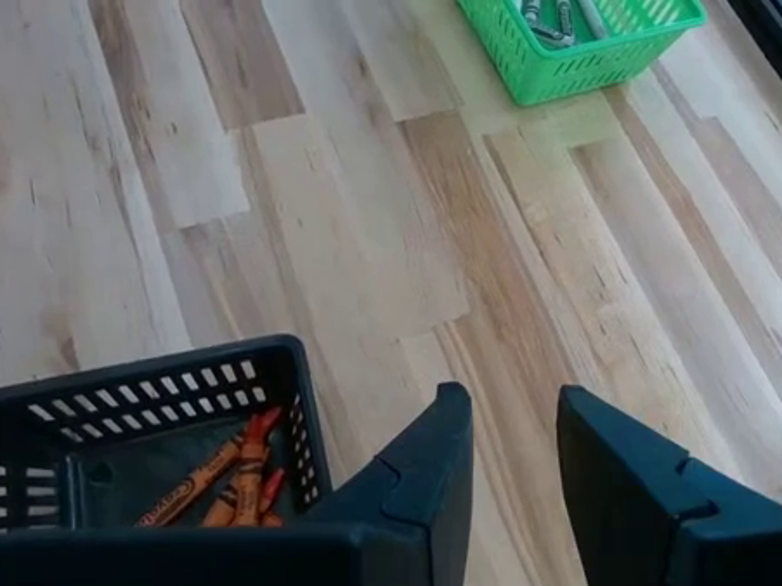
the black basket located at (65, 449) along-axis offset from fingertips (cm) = 9
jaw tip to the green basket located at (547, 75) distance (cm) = 24
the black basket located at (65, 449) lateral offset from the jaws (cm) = 17 left
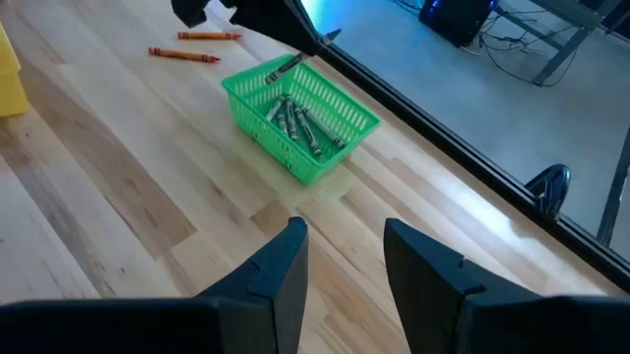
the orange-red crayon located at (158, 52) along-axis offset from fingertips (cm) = 36
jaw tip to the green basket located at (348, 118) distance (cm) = 30
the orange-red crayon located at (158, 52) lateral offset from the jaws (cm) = 23 left
